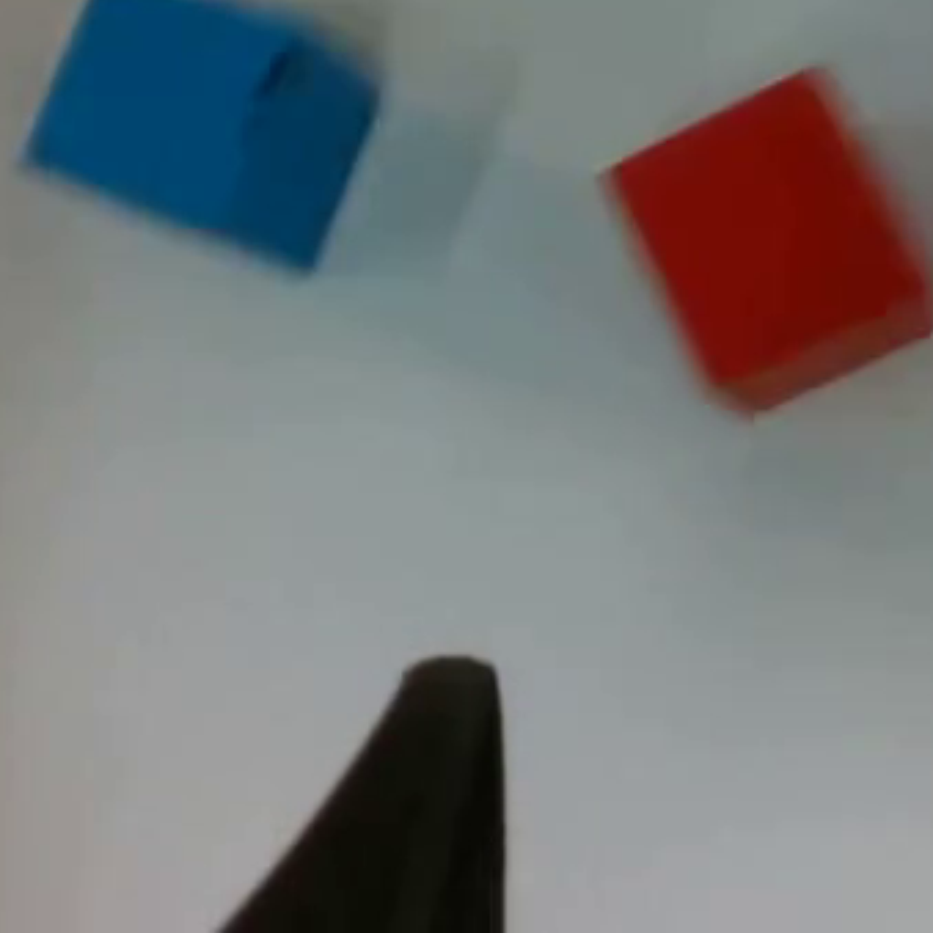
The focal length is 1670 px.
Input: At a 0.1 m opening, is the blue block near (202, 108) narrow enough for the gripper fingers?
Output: yes
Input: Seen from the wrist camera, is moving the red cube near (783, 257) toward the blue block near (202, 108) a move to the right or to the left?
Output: left
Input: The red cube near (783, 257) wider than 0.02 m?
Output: yes
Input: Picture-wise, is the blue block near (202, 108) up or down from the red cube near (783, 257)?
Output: up
